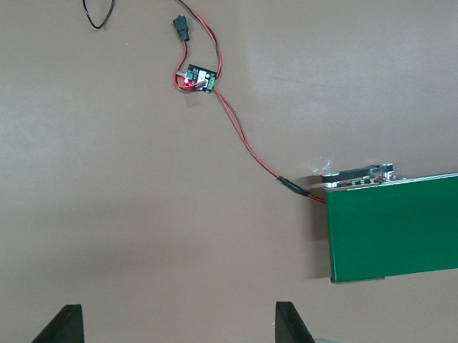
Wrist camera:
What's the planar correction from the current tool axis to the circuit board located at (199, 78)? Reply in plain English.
Slide 0.6 centimetres right and 20.8 centimetres up.

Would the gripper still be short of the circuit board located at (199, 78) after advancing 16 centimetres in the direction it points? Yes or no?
Yes.

